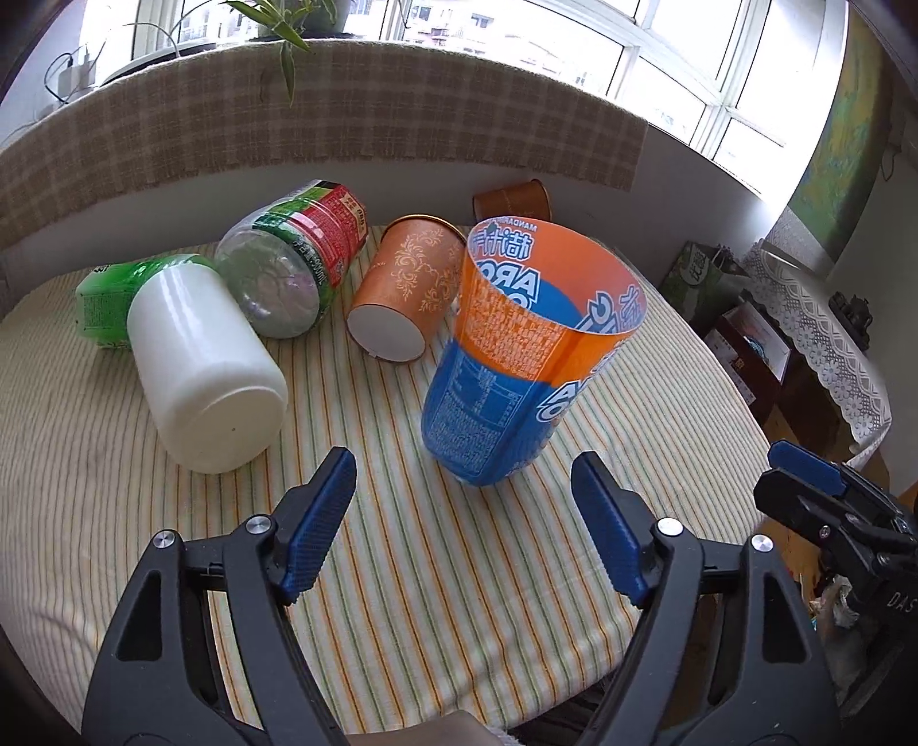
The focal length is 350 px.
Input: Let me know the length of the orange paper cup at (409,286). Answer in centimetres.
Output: 10.3 centimetres
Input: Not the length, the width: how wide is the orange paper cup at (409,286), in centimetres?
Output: 5.5 centimetres
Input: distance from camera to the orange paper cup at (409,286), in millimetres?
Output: 198 millimetres
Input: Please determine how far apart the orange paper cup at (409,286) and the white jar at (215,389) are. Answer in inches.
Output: 4.7 inches
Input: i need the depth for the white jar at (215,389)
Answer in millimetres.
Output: 116 millimetres
